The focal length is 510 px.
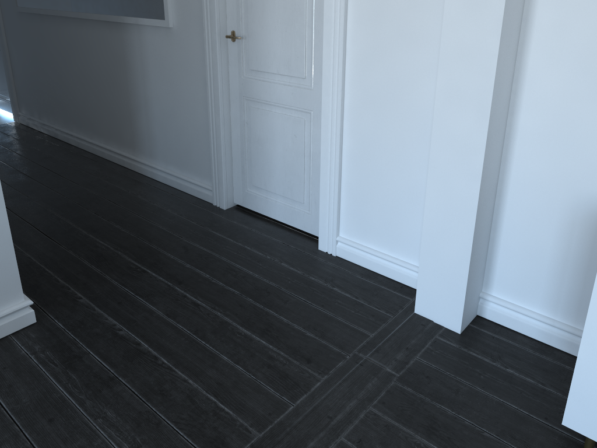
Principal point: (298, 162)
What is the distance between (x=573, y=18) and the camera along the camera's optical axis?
71.7 inches

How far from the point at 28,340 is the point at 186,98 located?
69.6 inches

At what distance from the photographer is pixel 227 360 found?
208 centimetres

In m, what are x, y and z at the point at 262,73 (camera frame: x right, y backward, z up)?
(-0.21, -2.99, 0.52)

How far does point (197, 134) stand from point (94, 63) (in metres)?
1.32

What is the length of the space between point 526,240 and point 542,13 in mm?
909

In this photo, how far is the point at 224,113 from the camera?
3216 mm

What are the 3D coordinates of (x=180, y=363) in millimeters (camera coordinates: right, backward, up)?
(-472, -2053, -801)

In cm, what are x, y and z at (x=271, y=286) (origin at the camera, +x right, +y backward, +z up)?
(-13, -257, -62)

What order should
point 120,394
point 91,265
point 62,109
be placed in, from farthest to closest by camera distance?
point 62,109
point 91,265
point 120,394

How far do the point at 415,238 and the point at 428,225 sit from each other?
320mm

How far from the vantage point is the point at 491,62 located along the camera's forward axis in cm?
185

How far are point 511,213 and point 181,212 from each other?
6.79 ft

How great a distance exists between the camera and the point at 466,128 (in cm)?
198

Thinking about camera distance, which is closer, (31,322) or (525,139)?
(525,139)

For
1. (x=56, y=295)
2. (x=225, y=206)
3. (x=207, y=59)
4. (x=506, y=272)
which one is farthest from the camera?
(x=225, y=206)

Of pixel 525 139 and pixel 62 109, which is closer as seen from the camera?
pixel 525 139

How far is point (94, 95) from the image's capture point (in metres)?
4.25

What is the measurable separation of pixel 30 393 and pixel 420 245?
1752 millimetres

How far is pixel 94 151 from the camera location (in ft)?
14.6

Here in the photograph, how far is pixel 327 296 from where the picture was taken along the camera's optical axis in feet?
8.17

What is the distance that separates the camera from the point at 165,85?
11.6ft

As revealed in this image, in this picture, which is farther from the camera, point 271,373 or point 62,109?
point 62,109
